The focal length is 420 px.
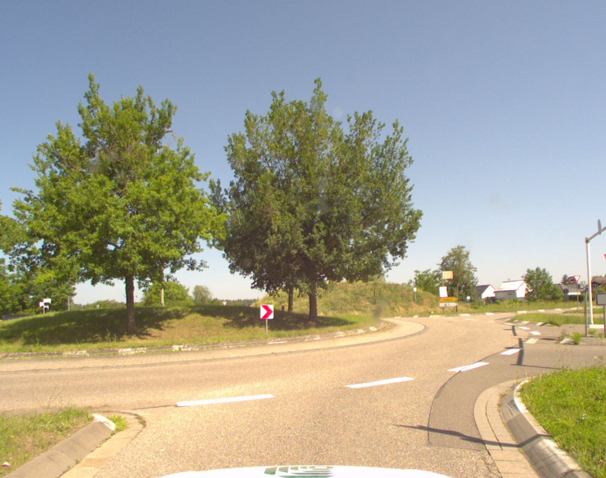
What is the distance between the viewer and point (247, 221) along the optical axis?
809 inches

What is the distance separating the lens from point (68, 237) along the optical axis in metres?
12.7

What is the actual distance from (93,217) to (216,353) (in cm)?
628

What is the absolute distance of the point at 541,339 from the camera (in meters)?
14.1

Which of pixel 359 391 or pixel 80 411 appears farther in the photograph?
pixel 359 391

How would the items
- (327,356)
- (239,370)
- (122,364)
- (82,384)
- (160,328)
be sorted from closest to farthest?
(82,384), (239,370), (122,364), (327,356), (160,328)

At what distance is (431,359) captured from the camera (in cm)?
1033

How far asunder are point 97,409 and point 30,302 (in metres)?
80.2

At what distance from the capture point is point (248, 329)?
17.2m

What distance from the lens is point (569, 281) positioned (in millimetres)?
33998

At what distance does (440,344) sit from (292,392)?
796cm

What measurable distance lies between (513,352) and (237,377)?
759cm

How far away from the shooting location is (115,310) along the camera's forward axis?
19.5 metres

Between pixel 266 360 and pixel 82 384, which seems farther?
pixel 266 360

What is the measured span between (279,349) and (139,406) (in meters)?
6.44

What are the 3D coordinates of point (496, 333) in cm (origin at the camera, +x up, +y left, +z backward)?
(-370, -763, -1663)

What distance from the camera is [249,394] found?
6.75m

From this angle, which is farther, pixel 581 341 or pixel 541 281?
pixel 541 281

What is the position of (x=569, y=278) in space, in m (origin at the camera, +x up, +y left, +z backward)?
(-3.17, -20.95, -33.88)

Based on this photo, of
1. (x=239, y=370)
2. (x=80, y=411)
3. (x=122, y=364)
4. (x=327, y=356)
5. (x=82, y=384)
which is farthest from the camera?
(x=327, y=356)

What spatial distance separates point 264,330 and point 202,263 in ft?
12.1

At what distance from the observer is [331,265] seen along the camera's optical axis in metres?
16.5

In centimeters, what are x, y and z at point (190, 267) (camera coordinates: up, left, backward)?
(-117, 456, -1707)
